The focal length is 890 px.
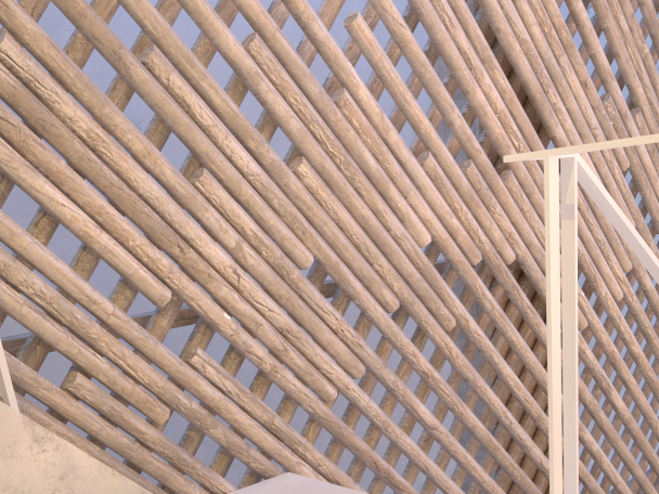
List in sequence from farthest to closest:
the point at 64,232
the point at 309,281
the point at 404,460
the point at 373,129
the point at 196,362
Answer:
the point at 404,460
the point at 64,232
the point at 373,129
the point at 309,281
the point at 196,362

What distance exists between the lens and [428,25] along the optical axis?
198 cm

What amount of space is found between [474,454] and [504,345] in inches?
11.5

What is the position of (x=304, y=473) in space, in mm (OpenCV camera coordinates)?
(-53, 409, 1684)

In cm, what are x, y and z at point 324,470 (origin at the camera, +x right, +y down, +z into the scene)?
(-1, 41, 172)

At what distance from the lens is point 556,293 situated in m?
1.15

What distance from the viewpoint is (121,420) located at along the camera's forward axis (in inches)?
56.6

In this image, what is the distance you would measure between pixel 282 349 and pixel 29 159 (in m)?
0.51

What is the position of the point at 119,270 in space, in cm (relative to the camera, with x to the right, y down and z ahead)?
(-32, 4, 147)

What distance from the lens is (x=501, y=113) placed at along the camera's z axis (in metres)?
2.12

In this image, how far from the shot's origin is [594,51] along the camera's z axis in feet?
7.79

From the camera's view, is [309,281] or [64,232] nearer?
[309,281]

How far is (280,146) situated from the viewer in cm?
365

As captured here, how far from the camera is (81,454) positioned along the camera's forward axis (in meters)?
0.79

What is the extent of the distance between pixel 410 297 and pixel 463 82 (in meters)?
0.44

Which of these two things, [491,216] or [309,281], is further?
[491,216]

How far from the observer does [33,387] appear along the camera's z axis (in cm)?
135

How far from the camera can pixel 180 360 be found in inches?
60.0

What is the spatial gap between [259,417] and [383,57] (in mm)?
695

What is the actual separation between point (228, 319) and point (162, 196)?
215mm

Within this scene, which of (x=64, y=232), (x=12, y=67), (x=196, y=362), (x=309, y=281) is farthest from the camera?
(x=64, y=232)

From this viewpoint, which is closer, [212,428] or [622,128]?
[212,428]

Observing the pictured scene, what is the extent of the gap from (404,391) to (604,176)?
0.87 metres
